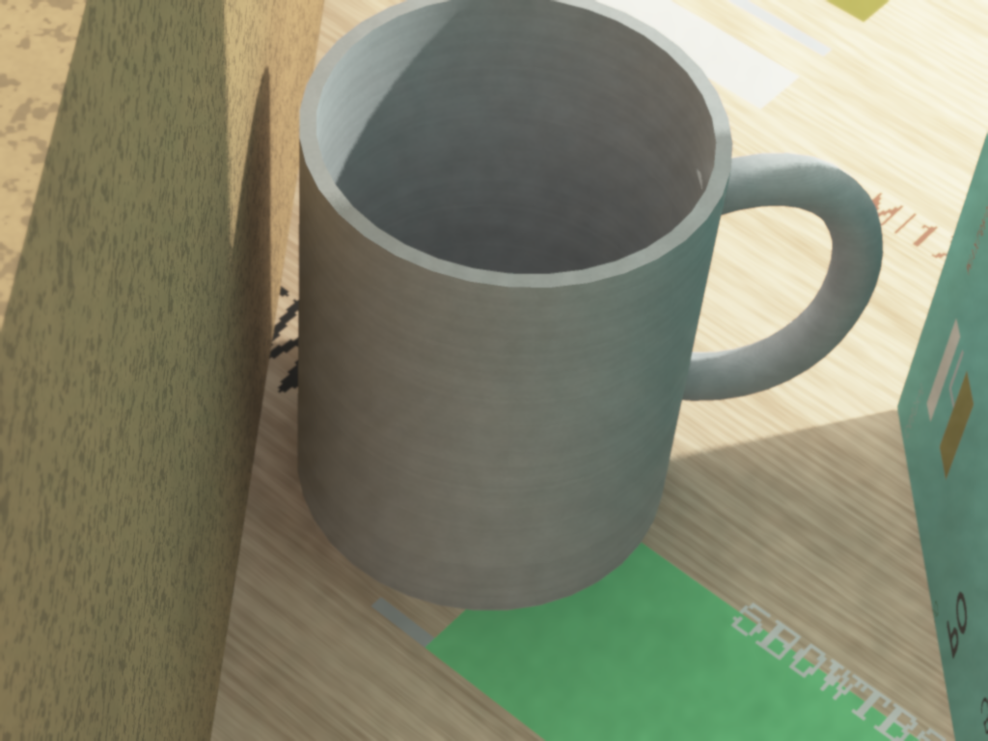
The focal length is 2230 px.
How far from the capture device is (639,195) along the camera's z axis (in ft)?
1.44

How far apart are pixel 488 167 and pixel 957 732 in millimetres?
144

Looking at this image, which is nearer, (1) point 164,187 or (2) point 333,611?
(1) point 164,187

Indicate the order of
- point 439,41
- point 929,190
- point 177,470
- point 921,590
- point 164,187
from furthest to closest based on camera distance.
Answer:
point 929,190 → point 921,590 → point 439,41 → point 177,470 → point 164,187

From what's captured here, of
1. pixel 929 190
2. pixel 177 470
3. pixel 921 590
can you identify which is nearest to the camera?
pixel 177 470

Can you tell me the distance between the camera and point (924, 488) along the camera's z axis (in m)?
0.46

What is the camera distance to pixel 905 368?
19.30 inches

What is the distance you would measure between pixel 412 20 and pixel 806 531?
13.4cm

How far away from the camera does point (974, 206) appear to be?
427mm

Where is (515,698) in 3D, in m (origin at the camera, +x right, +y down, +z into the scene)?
(0.004, 0.063, 0.428)

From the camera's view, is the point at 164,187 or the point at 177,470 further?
the point at 177,470

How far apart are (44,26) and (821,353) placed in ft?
0.84

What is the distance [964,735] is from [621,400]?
9.4cm

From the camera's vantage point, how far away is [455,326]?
0.38 m

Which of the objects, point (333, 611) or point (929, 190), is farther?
point (929, 190)

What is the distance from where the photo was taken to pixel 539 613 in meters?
0.44

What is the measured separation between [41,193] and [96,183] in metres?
0.03

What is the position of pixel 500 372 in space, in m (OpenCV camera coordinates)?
(0.001, 0.000, 0.385)

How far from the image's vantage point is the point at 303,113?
392 mm

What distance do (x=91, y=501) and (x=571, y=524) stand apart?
0.611 feet

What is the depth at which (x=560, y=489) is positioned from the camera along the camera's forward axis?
0.41 meters

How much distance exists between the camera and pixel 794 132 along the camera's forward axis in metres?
0.54

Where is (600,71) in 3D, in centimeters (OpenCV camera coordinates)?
(2.0, -5.7, 42.5)
